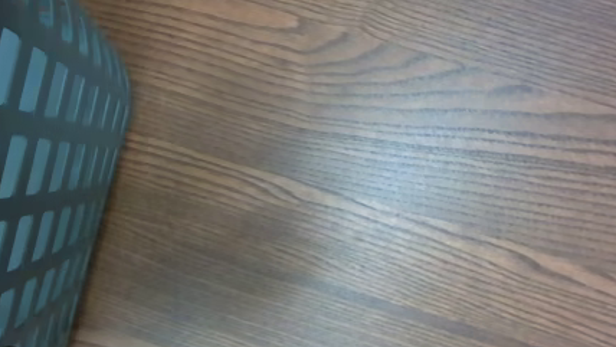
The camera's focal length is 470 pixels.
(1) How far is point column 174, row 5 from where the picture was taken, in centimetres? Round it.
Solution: 37cm, roughly.
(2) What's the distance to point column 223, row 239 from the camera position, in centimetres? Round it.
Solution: The camera is 37cm from point column 223, row 239.
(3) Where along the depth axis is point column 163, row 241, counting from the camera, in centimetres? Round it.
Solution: 37cm or so.
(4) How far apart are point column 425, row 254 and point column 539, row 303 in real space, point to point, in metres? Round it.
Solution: 0.10m
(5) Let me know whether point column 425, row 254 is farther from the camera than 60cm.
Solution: Nope.
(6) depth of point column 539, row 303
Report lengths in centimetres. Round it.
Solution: I'd estimate 38cm.
